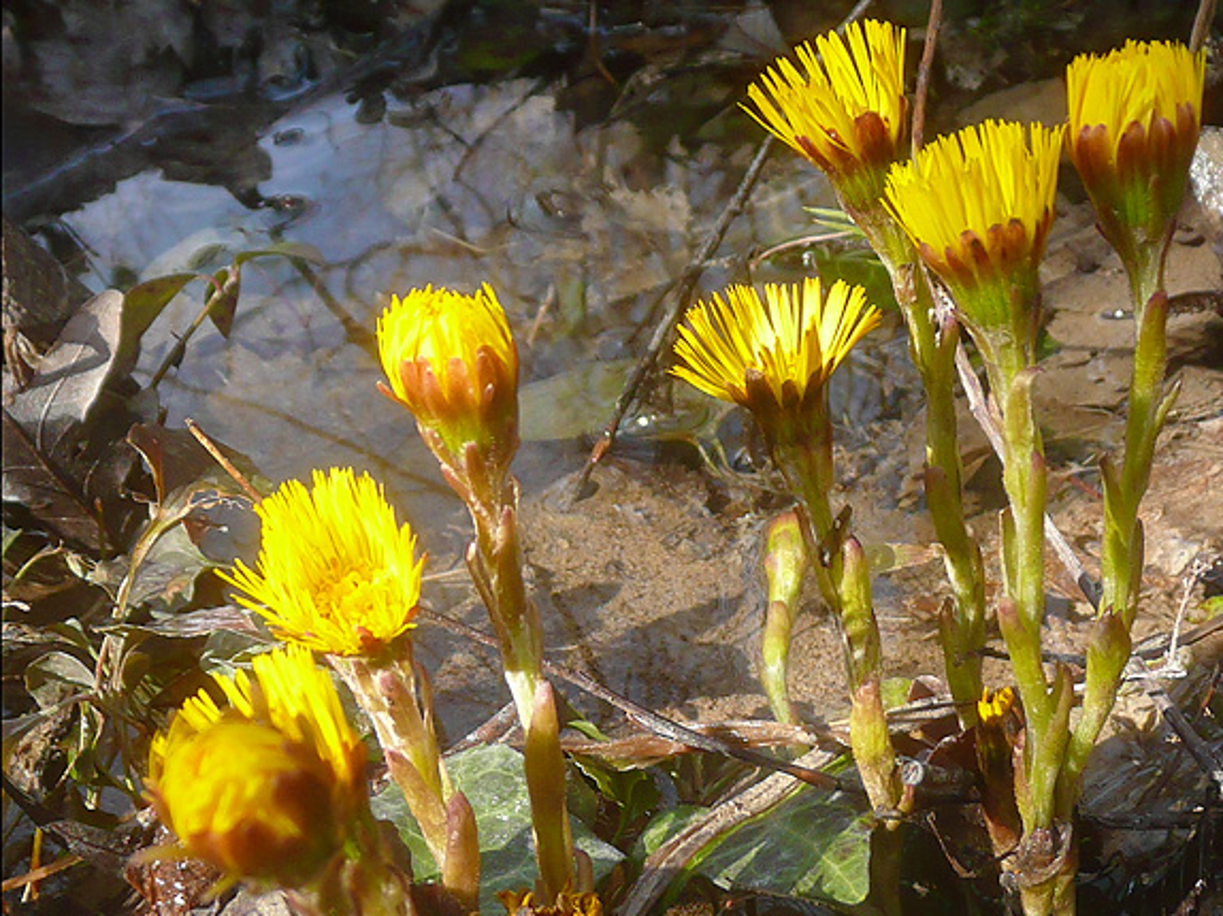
Lengthwise, the yellow coltsfoot flower seen at (1136,145) comes in at around 33 mm.
The scaly flower stem seen at (1121,531) is approximately 5 mm in width.
The true width of the yellow coltsfoot flower seen at (1136,145) is 16 mm.
Straight-line distance, the scaly flower stem seen at (1121,531) to the yellow coltsfoot flower seen at (1136,145): 49 mm.
